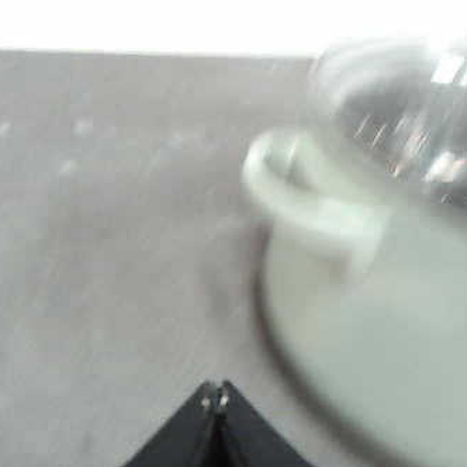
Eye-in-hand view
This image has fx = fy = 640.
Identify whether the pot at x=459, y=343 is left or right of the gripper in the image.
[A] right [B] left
[A]
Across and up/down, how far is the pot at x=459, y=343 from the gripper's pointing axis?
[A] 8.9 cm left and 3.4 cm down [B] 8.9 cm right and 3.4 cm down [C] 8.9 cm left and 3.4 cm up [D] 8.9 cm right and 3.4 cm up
[B]
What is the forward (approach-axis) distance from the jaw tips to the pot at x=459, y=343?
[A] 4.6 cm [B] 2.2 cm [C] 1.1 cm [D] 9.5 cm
[D]
